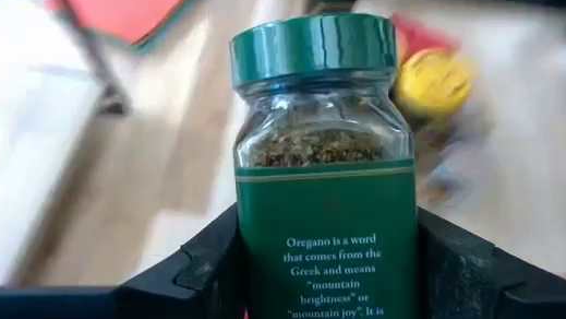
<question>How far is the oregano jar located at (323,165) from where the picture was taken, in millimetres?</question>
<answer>The depth is 77 millimetres.</answer>
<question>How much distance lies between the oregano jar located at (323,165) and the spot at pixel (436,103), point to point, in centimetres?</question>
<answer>About 18.8 centimetres, straight-line.</answer>
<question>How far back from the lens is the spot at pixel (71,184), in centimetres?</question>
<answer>30.4 centimetres or so.</answer>
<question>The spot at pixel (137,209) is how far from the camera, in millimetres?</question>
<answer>I'd say 297 millimetres.</answer>
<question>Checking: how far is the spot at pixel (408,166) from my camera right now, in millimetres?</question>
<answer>Around 81 millimetres.</answer>
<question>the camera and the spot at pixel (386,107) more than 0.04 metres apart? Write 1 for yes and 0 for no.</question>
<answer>1</answer>
